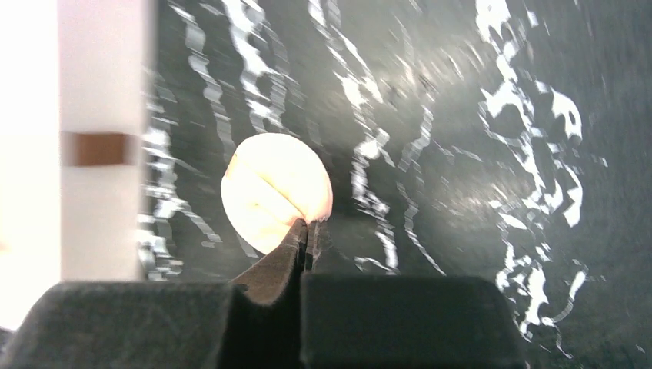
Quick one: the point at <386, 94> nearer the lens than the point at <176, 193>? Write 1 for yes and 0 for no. 1
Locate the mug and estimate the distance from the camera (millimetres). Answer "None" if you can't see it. None
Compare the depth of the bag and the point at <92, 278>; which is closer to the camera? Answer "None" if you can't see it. None
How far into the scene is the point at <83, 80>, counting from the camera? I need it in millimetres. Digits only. 195
